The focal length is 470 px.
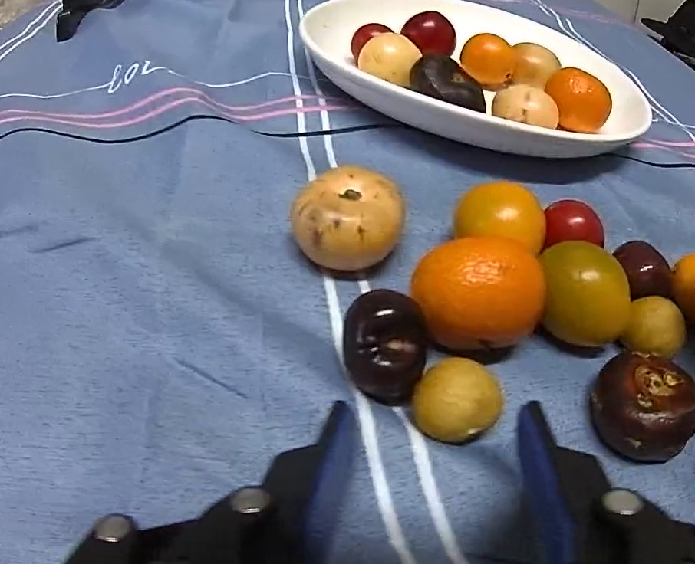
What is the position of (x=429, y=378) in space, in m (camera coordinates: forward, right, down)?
(0.133, 0.023, 0.028)

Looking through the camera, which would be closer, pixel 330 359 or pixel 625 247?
pixel 330 359

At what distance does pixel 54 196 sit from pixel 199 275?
4.03 inches

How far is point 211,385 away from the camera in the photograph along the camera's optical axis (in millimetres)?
142

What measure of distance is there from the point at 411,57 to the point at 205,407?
0.221 m

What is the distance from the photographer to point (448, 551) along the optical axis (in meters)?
0.109

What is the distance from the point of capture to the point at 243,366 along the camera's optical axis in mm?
146

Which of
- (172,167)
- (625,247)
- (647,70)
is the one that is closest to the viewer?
(625,247)

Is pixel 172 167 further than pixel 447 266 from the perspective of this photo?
Yes

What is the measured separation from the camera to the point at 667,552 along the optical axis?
2.07 inches

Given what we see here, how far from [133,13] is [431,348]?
1.493ft

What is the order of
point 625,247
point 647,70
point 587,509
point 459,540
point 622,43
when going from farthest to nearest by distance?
point 622,43
point 647,70
point 625,247
point 459,540
point 587,509

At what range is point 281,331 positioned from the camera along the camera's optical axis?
0.158 metres

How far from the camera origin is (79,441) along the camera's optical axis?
0.124m

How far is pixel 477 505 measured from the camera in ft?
0.390

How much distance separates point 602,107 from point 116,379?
291 millimetres

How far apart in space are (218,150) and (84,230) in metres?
0.079

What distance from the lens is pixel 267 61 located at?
1.014ft

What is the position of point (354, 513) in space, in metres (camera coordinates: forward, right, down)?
(0.119, 0.000, 0.063)

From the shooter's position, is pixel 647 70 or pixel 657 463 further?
pixel 647 70

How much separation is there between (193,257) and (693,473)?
204 mm

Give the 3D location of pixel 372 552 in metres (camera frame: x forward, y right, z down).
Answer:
(0.108, 0.004, 0.070)

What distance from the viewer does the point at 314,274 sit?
0.591ft
